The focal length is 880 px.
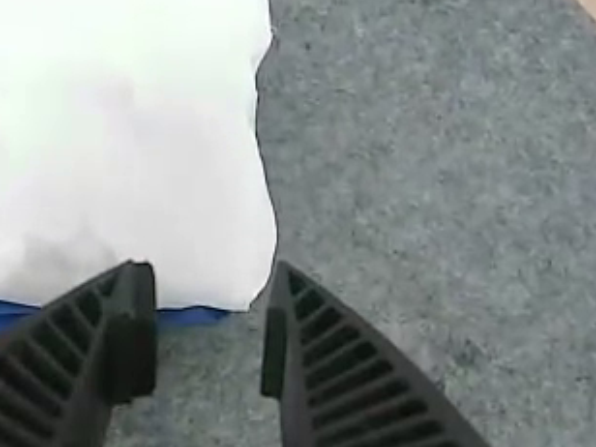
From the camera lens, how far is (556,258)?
0.387 meters

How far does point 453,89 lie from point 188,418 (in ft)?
0.603

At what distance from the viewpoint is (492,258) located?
37.7cm

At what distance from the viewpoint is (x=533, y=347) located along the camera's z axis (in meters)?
0.371

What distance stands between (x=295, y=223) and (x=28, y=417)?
25.6 centimetres

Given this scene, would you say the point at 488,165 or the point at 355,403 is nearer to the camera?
the point at 355,403

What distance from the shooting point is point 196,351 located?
0.324 meters

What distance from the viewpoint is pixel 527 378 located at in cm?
36.6

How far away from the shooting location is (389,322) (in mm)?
354

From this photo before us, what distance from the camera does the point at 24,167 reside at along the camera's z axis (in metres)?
0.287

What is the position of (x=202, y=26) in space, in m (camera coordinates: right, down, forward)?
(-0.035, -0.072, 0.315)

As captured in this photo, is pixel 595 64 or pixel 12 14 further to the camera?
pixel 595 64

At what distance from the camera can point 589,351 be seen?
0.379m

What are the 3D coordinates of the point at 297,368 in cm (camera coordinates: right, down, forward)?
(0.0, 1.7, 10.8)

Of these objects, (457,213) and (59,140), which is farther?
(457,213)

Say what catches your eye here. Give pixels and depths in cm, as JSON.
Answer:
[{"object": "white shirt", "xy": [82, 109], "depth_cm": 29.9}]

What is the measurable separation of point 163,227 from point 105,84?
5.6 centimetres

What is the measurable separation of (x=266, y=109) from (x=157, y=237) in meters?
0.092
